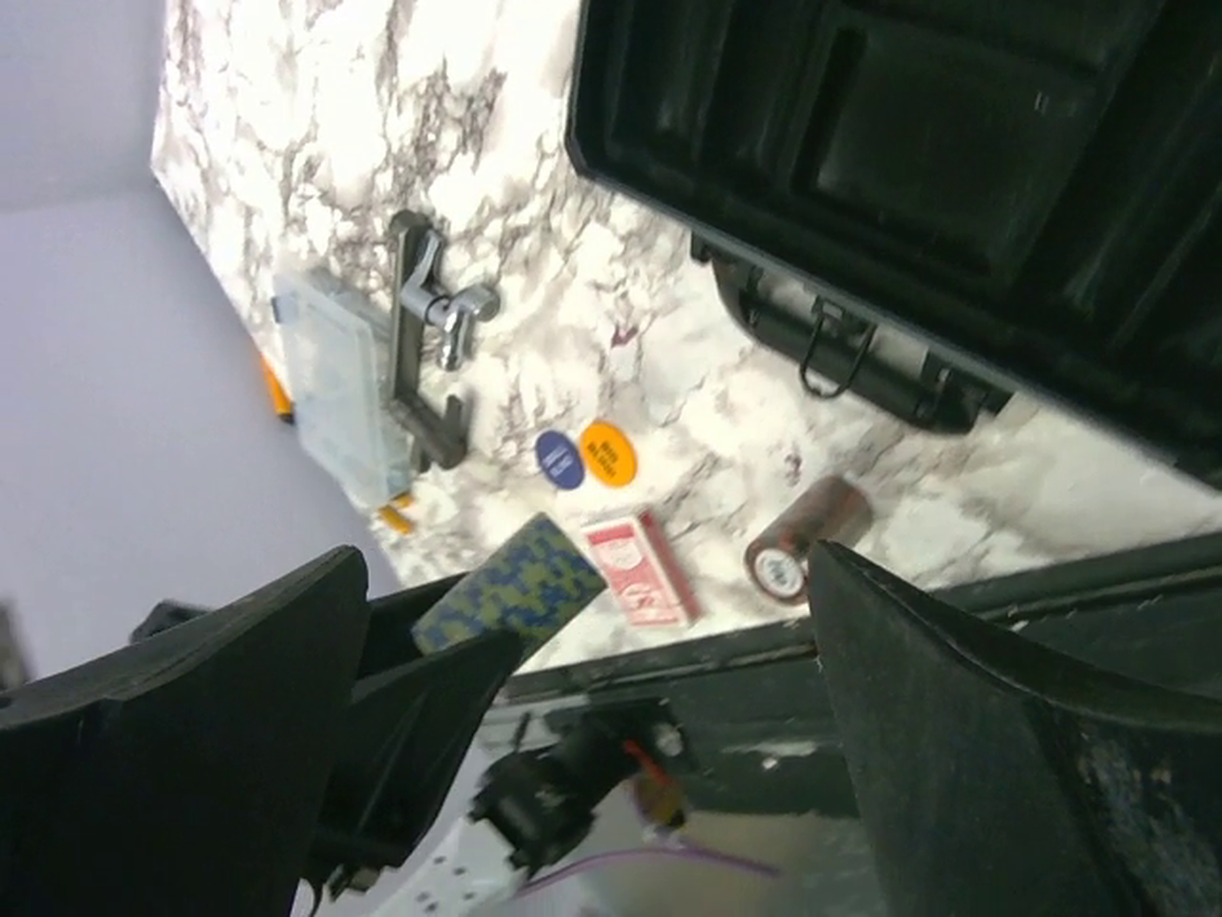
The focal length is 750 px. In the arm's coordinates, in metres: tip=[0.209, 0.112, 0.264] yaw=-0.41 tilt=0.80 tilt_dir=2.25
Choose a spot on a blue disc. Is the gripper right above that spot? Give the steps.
Blue disc: at (558, 453)
Going straight down, the gripper lands at: (983, 296)
Offset right in the picture ≈ -0.282 m
Offset up in the picture ≈ -0.185 m
Picture right, in the arm's axes = (cos(yaw), sin(yaw)) = (cos(-0.41), sin(-0.41)) = (0.917, -0.399)
Picture up, in the arm's axes = (-sin(yaw), cos(yaw)) = (0.399, 0.917)
Move = offset right × picture right + offset up × picture up = -0.282 × (0.917, -0.399) + (-0.185) × (0.399, 0.917) = (-0.332, -0.057) m
New position = tip + move = (0.209, 0.112) + (-0.332, -0.057) = (-0.123, 0.055) m
Length of the move = √((-0.332)² + (-0.057)²) = 0.337 m
Lined up (within 0.02 m)? 0.337 ≥ 0.02, so no
